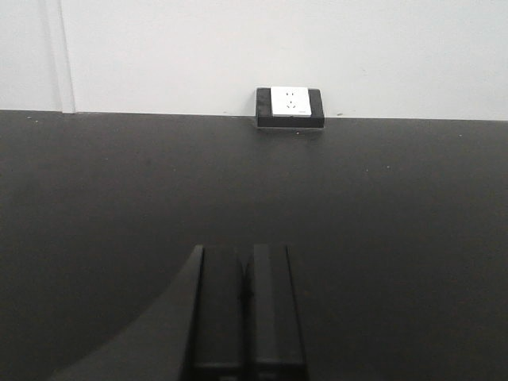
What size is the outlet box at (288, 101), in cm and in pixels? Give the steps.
Real span ≈ 8.2 cm
Opposite edges: (271, 101), (309, 101)
Span in the image = 309 - 271 = 38 px
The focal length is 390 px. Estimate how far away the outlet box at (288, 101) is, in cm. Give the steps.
Depth = focal length * real span / span in the image = 390 * 8.2 / 38 = 84.2 cm
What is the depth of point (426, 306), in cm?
35.8
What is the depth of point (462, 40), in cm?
86.1
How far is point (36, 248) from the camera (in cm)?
41.9
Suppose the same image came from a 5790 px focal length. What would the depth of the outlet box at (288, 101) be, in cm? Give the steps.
Depth = focal length * real span / span in the image = 5790 * 8.2 / 38 = 1249.4 cm
